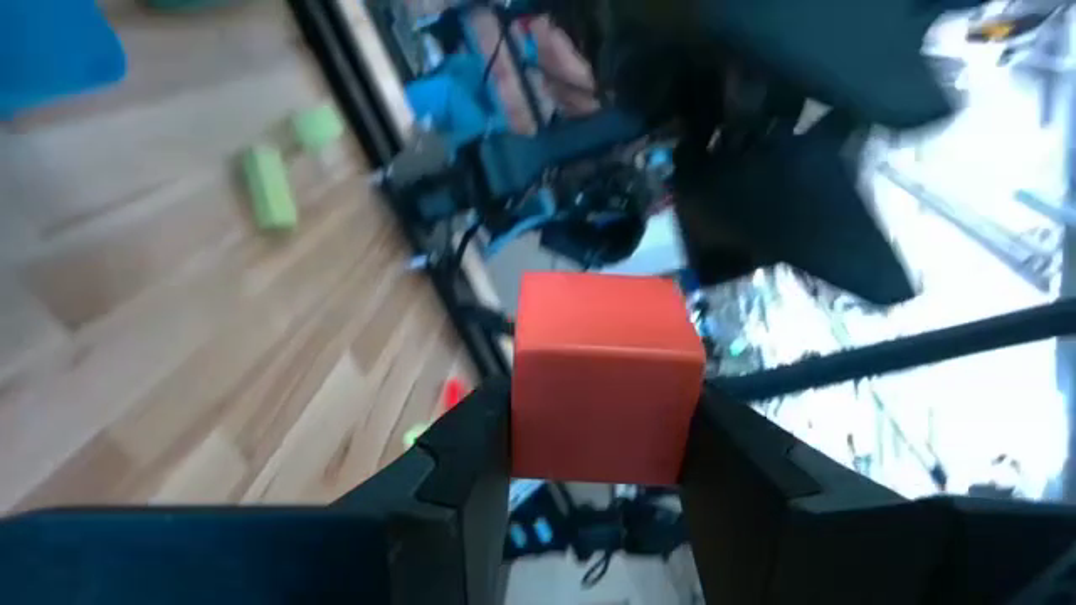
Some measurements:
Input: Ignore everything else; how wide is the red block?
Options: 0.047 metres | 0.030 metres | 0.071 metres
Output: 0.030 metres
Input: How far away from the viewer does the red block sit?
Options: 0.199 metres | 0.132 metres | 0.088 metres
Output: 0.088 metres
